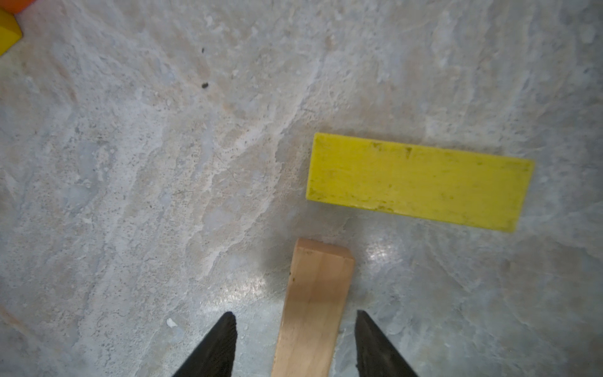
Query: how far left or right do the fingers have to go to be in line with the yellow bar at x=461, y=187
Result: 73 millimeters right.
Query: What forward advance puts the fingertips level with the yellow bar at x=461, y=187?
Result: 22 millimeters.
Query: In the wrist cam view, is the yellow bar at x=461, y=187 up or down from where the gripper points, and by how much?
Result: 52 millimeters up.
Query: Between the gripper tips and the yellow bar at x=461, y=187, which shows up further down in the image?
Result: The gripper tips.
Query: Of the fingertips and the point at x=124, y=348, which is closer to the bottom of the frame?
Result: The point at x=124, y=348.
